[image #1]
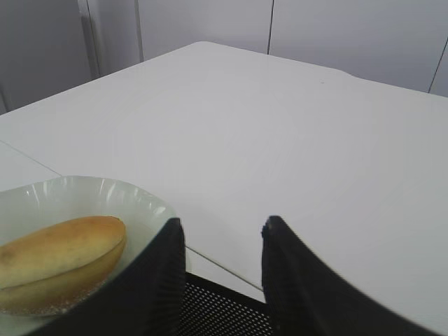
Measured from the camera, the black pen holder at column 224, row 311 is 19.9cm away.
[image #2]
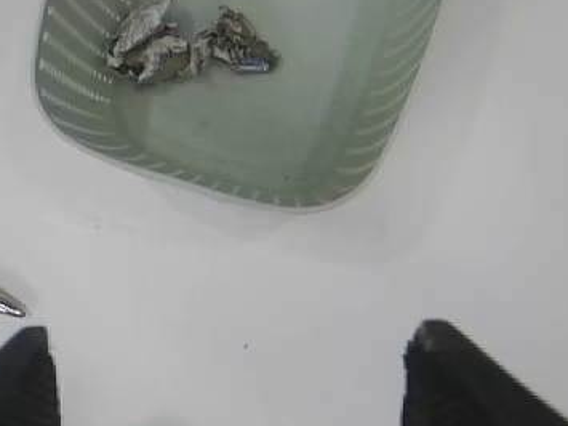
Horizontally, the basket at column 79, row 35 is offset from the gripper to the left.
